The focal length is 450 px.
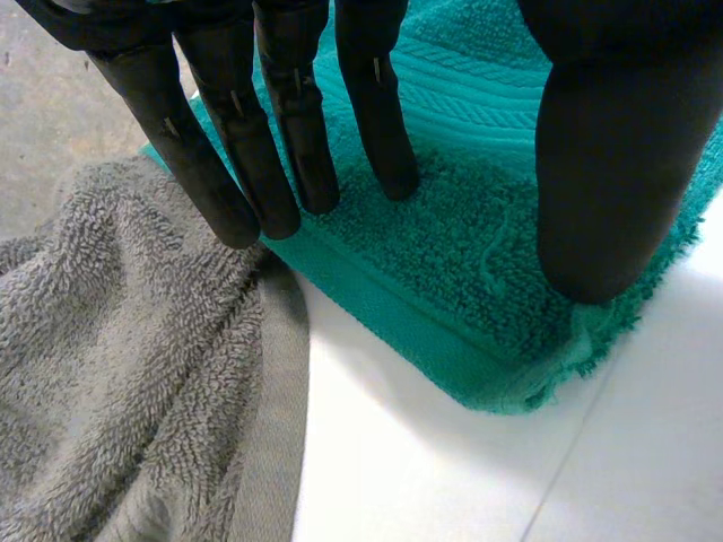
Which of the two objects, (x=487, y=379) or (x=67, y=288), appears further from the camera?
(x=67, y=288)

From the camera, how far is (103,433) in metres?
0.15

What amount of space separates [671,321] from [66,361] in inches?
8.21

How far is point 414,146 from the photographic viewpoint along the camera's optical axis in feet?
0.51

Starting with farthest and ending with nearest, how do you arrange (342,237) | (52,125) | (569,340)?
(52,125), (342,237), (569,340)

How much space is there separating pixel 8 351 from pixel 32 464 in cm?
4.9

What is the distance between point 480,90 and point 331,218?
6.9 cm

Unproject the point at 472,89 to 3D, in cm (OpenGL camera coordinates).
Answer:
(3.9, 6.6, -15.7)

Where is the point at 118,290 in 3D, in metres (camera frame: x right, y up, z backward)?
(-0.096, -0.006, -0.173)

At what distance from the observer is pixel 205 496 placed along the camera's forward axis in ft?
0.45

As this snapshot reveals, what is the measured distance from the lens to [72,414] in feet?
0.55

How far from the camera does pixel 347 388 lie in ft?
0.47

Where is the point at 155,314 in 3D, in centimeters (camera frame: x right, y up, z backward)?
(-7.5, -1.4, -16.0)

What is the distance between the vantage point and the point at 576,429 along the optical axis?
103mm

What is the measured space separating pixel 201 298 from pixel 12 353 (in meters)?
0.09

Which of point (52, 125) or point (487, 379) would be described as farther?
point (52, 125)

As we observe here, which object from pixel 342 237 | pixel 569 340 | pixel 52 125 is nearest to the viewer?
pixel 569 340

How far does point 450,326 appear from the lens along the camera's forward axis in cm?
12.0

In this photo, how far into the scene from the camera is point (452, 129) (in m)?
0.15

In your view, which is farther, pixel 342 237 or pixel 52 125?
pixel 52 125

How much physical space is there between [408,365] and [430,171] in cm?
6.3

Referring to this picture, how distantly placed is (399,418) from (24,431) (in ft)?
0.47

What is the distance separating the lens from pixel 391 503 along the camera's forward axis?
0.12 metres
